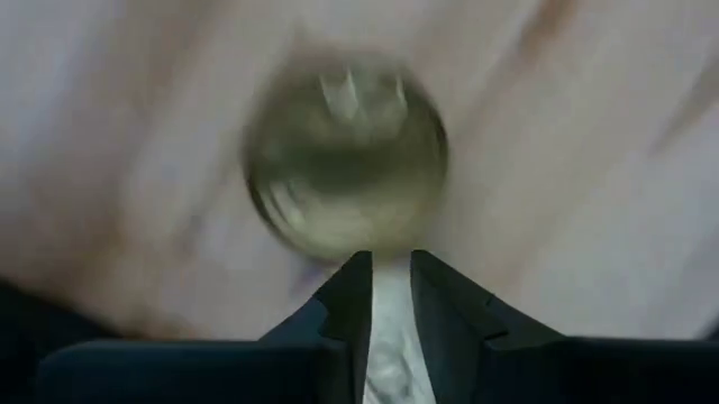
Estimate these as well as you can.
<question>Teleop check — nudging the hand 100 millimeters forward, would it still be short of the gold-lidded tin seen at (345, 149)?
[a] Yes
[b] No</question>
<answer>b</answer>
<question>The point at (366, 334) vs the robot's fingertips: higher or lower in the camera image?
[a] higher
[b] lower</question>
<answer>b</answer>
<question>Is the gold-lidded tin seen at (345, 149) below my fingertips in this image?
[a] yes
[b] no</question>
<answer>b</answer>
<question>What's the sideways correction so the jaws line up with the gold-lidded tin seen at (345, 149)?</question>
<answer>left: 1.8 centimeters</answer>
